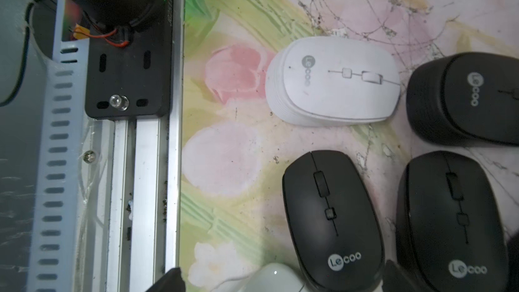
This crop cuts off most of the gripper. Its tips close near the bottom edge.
Operator: to get to the white Lecoo mouse near (332, 78), which way does the gripper go and how far on each axis
Answer in a sentence.
Robot: Relative to the jaws and in their own frame, the white Lecoo mouse near (332, 78) is 1.3 inches to the right, 2.7 inches up and 3.4 inches forward.
Operator: Lateral offset, tool tip to the neighbour black mouse near (479, 97)? Answer in a sentence.
Robot: The side offset from the fingertips to the neighbour black mouse near (479, 97) works out to 4.8 inches to the right.
Operator: In the direction the gripper is pointing, how far off is the neighbour black mouse near (479, 97)? Answer in a sentence.
Robot: Along the tool axis, the neighbour black mouse near (479, 97) sits beyond the tool tip by 2.8 inches.
